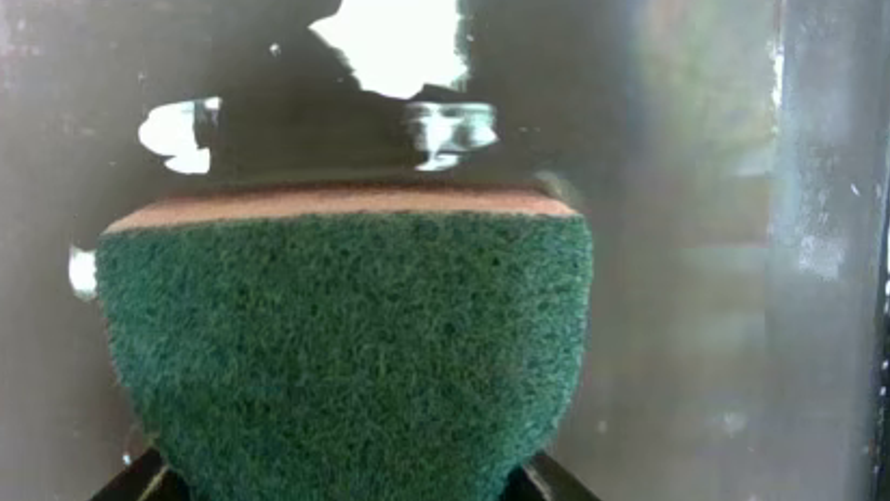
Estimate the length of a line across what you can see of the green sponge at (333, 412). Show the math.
True span: about 5.0 cm
Edges: (139, 412), (562, 412)
Apparent span = 562 - 139 = 423 px
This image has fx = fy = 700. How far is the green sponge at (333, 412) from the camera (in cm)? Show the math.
Depth = focal length * true span / apparent span = 700 * 5.0 / 423 = 8.3 cm
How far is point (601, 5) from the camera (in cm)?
10.1
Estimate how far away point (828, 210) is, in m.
0.105
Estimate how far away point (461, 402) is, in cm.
7.9
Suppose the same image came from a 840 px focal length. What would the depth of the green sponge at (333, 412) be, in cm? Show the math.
Depth = focal length * true span / apparent span = 840 * 5.0 / 423 = 9.9 cm
